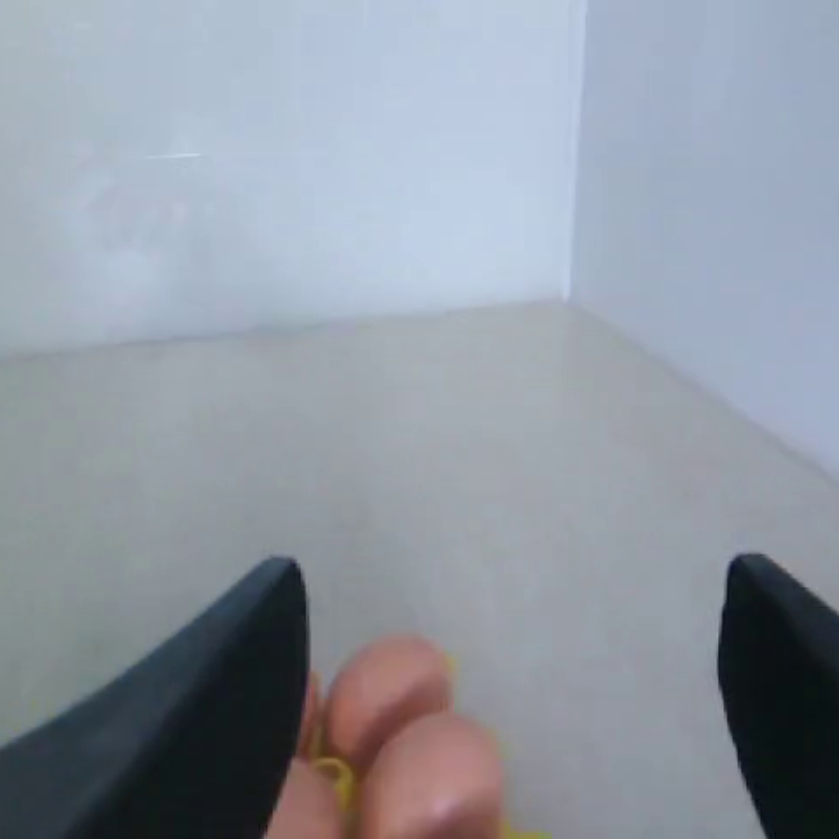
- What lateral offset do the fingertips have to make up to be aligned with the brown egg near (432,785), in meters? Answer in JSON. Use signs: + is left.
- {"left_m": 0.024}
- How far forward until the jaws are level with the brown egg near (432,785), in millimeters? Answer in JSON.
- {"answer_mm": 94}
